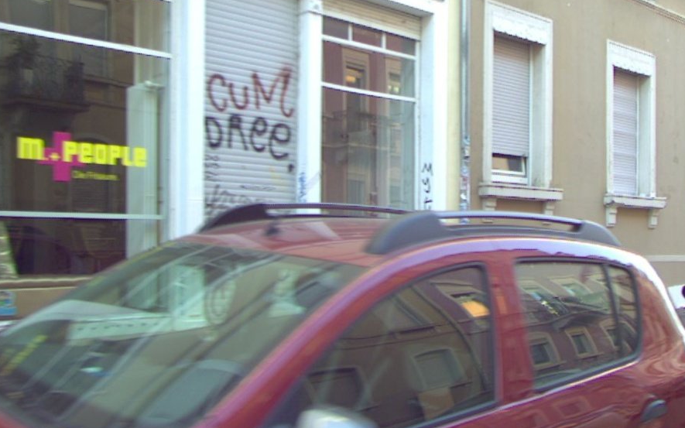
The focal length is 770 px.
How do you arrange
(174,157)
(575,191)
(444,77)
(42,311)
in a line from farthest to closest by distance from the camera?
(575,191)
(444,77)
(174,157)
(42,311)

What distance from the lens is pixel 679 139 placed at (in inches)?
452

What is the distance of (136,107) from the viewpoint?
641 cm

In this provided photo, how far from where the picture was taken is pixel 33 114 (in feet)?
46.3

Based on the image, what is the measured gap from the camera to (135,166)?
6.44 metres

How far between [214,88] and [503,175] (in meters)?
4.01

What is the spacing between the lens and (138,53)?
6.68 m

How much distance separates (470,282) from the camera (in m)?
2.52

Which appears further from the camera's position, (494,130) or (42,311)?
(494,130)

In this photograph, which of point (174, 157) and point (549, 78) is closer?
point (174, 157)

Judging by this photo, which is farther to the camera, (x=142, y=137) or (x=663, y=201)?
(x=663, y=201)

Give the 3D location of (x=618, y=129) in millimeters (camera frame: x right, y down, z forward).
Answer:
(3807, -1119, 10754)

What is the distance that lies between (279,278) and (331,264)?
178 millimetres

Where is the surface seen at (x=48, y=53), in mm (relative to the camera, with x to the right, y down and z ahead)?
(-3514, -1837, 9136)

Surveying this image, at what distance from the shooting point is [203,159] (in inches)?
244

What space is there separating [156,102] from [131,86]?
25 centimetres

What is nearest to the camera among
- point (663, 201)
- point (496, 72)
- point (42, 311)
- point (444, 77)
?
point (42, 311)

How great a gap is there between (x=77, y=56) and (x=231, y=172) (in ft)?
11.6

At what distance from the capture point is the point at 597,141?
32.9 ft

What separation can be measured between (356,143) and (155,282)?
6.65m

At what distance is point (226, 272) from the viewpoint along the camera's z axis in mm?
2402

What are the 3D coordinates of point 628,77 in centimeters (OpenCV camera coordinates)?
(400, -183, 1093)

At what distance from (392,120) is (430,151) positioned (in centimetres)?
66
